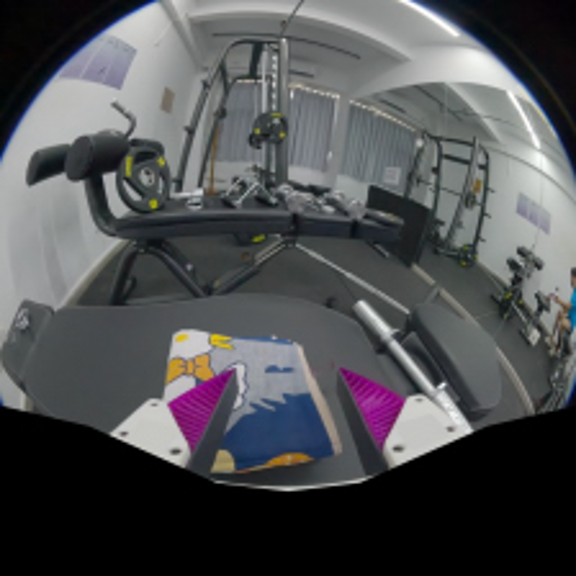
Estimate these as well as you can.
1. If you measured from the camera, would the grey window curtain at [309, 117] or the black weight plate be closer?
the black weight plate
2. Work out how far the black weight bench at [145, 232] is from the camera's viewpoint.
61.4 cm
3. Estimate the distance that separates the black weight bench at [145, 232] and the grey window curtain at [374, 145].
527.7 cm
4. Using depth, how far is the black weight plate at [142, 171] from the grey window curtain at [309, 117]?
445.9 cm
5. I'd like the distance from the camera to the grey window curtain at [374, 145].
413.6 cm
